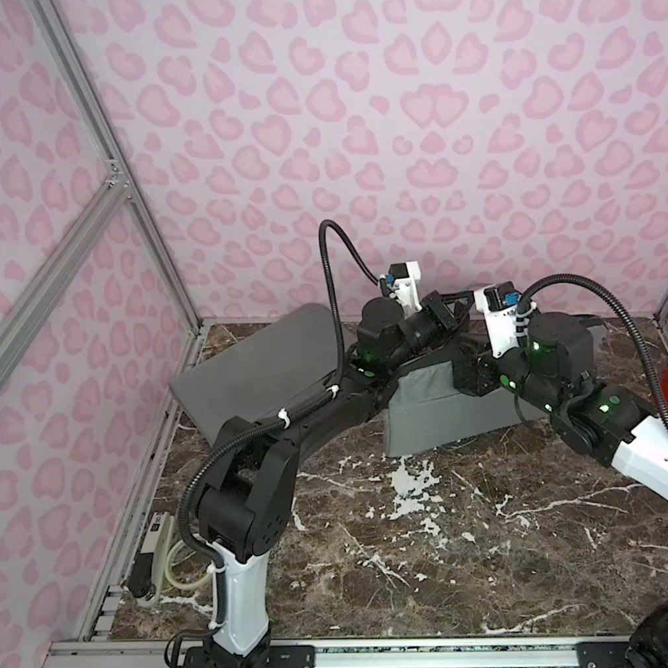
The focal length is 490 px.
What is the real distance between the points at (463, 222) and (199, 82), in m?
0.563
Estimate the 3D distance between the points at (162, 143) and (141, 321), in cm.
36.5
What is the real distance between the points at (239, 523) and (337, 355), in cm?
26.2
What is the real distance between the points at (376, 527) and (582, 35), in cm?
91.4
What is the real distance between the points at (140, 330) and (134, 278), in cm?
11.0
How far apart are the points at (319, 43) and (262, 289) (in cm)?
56.7
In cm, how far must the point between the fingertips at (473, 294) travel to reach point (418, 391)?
19.1
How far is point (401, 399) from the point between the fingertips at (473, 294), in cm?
21.4
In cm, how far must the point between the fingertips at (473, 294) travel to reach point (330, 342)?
26.9
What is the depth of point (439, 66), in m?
0.844
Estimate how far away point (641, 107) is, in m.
0.893
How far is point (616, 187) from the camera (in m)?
1.012
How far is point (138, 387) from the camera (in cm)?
104.8
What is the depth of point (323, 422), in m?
0.595
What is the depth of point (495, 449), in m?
1.003
